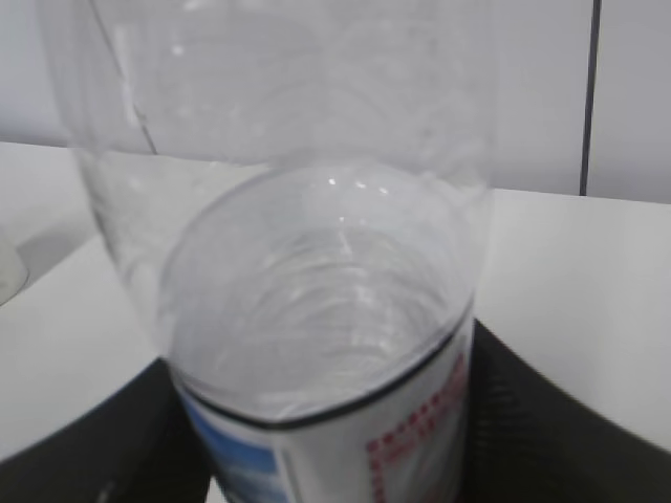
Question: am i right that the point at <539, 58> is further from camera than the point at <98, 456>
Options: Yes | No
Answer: Yes

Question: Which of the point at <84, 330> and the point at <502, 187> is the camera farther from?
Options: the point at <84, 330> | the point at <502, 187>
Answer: the point at <502, 187>

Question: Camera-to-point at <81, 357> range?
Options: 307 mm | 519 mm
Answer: 307 mm

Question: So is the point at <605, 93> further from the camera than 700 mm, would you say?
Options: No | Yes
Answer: No

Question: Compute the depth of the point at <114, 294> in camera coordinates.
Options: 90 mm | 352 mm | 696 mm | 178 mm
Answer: 352 mm

